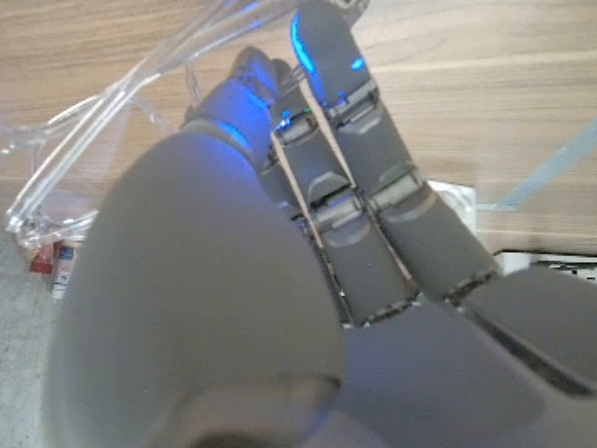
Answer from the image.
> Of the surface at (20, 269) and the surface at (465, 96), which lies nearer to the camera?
surface at (465, 96)
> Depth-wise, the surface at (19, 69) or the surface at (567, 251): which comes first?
surface at (19, 69)
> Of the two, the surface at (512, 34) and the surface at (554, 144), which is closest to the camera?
surface at (512, 34)
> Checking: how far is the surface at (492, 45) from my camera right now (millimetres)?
207
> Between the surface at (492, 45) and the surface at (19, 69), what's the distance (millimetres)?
285
